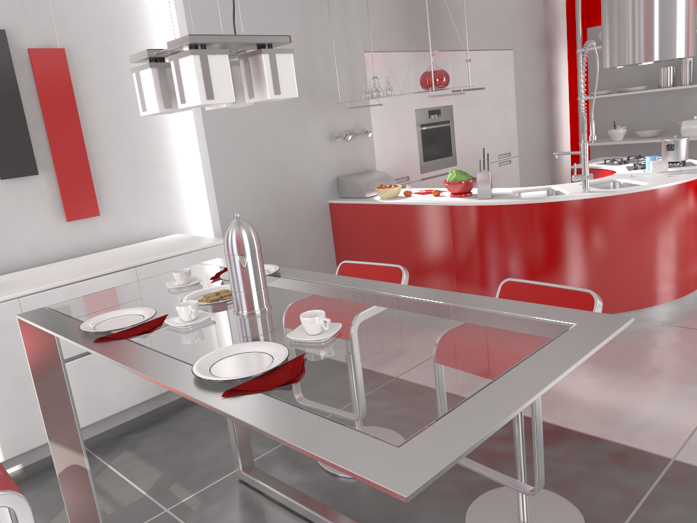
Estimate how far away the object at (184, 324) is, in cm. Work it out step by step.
Endpoints: (166, 324), (212, 313)
Actual span: about 13.3 cm
Span in pixels = sqrt((212 - 166)^2 + (324 - 313)^2) = 47 px
Focal length: about 600 px
Depth = focal length * actual span / span in pixels = 600 * 13.3 / 47 = 169.8 cm
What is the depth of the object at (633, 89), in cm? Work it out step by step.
Endpoints: (618, 90), (647, 87)
Actual span: about 30.5 cm
Span in pixels = sqrt((647 - 618)^2 + (90 - 87)^2) = 29 px
Depth = focal length * actual span / span in pixels = 600 * 30.5 / 29 = 631.0 cm
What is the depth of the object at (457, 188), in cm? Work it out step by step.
Endpoints: (443, 182), (476, 179)
Actual span: about 23.2 cm
Span in pixels = sqrt((476 - 443)^2 + (182 - 179)^2) = 33 px
Depth = focal length * actual span / span in pixels = 600 * 23.2 / 33 = 421.8 cm
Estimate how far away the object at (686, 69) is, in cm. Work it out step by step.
Endpoints: (687, 57), (686, 85)
Actual span: about 27.9 cm
Span in pixels = sqrt((687 - 686)^2 + (85 - 57)^2) = 28 px
Depth = focal length * actual span / span in pixels = 600 * 27.9 / 28 = 597.9 cm
